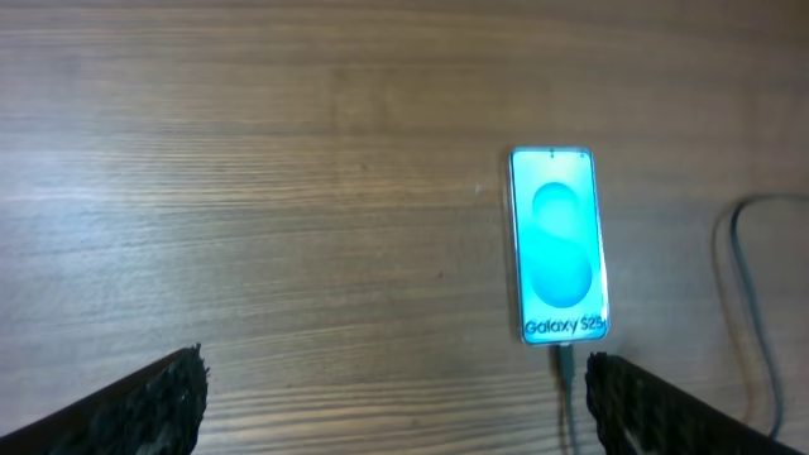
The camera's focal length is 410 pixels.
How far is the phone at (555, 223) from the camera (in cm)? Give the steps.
Physical size ≈ 14.9 cm
Endpoints: (549, 147), (566, 343)
Size in the image = √((566 - 549)² + (343 - 147)²) = 197 px
Distance from the camera = focal length · physical size / size in the image = 410 · 14.9 / 197 = 31.0 cm
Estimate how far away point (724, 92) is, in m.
0.37
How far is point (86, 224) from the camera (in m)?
0.25
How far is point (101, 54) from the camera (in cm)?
26.7
